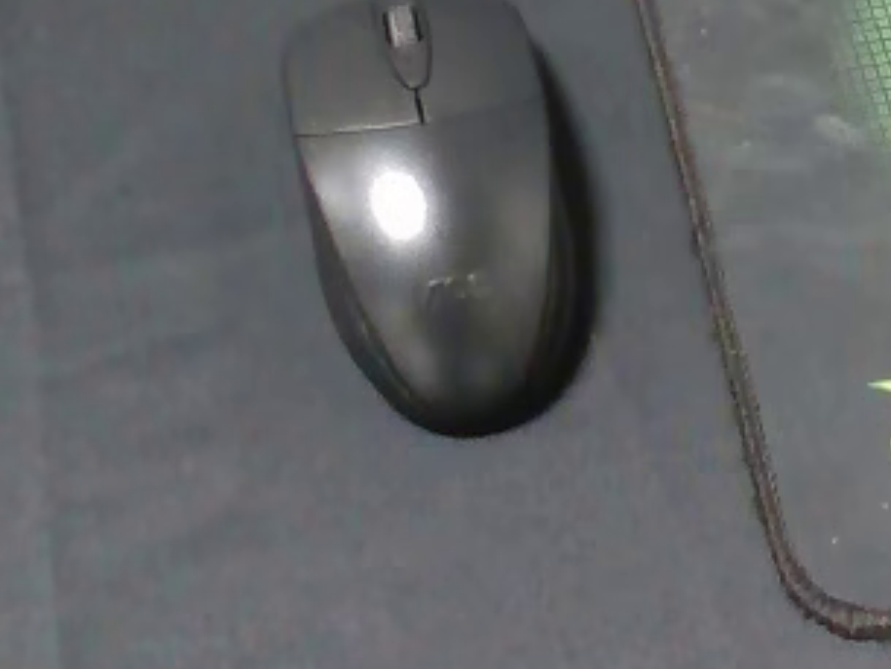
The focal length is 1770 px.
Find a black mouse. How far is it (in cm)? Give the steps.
Pixel: (436, 191)
Edges: (314, 232), (564, 185)
Span in the image = sqrt((564 - 314)**2 + (232 - 185)**2) = 254 px
Physical span ~ 5.5 cm
Distance from the camera = focal length * physical span / span in the image = 1770 * 5.5 / 254 = 38.3 cm
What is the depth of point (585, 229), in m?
0.408
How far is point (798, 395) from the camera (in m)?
0.384
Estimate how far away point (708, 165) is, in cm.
41.6
